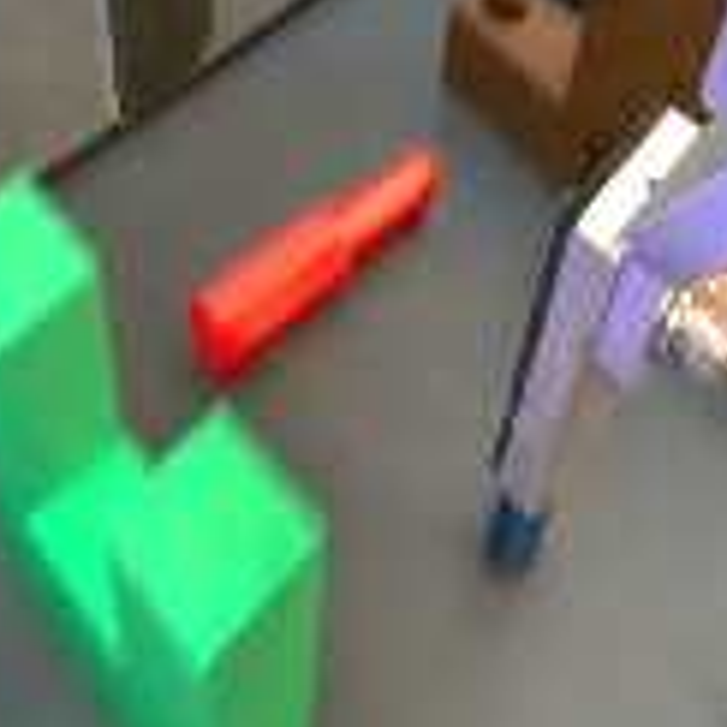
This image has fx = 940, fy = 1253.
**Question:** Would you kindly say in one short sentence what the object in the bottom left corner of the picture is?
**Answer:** It is a green block with a notch in its top.

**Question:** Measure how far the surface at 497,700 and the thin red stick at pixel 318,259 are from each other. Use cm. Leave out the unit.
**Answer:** 12.4

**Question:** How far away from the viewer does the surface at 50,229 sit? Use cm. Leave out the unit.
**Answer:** 20.2

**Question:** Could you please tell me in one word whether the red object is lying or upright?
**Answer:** Lying

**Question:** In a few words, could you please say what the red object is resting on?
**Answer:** A plain grey surface

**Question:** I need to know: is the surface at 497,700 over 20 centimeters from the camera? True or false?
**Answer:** True

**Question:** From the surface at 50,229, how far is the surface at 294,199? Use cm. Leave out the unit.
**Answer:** 16.4

